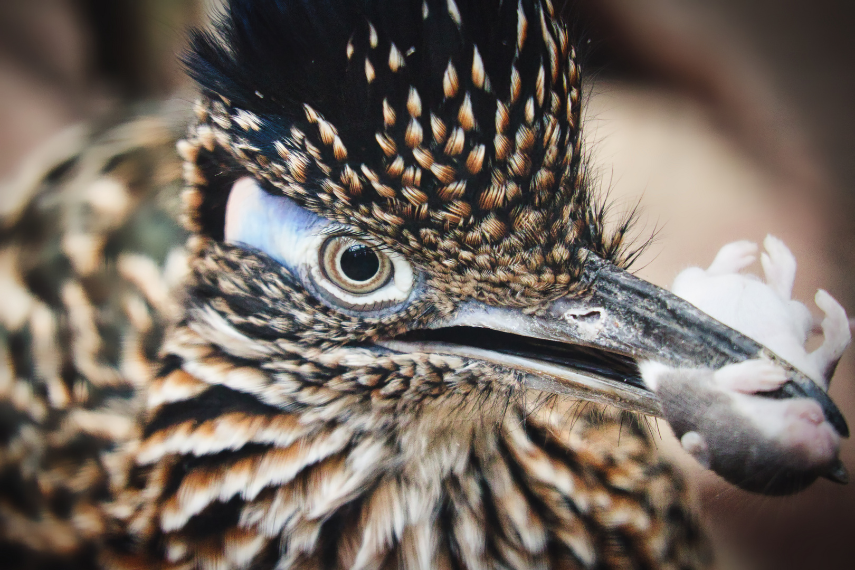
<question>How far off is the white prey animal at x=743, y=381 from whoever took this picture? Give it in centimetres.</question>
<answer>9.4cm</answer>
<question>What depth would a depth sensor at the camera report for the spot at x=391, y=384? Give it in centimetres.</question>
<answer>11.1cm</answer>
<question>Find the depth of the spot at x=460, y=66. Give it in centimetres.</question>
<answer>9.3cm</answer>
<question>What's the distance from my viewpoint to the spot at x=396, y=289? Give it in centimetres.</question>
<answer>10.4cm</answer>
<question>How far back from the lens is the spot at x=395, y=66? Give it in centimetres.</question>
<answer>9.1cm</answer>
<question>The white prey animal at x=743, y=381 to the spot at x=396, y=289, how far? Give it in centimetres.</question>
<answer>4.9cm</answer>
